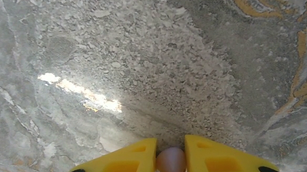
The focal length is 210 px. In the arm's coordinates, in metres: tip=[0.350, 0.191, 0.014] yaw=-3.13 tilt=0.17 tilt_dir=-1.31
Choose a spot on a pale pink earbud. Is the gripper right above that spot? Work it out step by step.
Pale pink earbud: pixel (171, 165)
Going straight down, the gripper lands at: (171, 145)
Offset right in the picture ≈ 0.000 m
Offset up in the picture ≈ -0.002 m
Picture right, in the arm's axes = (cos(yaw), sin(yaw)) = (cos(-3.13), sin(-3.13)) = (-1.000, -0.012)
Picture up, in the arm's axes = (-sin(yaw), cos(yaw)) = (0.012, -1.000)
Move = offset right · picture right + offset up · picture up = 0.000 · (-1.000, -0.012) + (-0.002) · (0.012, -1.000) = (0.000, 0.002) m
Target = tip + move = (0.350, 0.191) + (0.000, 0.002) = (0.350, 0.193) m
Length of the move = √(0.000² + 0.002²) = 0.002 m
Lined up (within 0.02 m)? 0.002 < 0.02, so yes
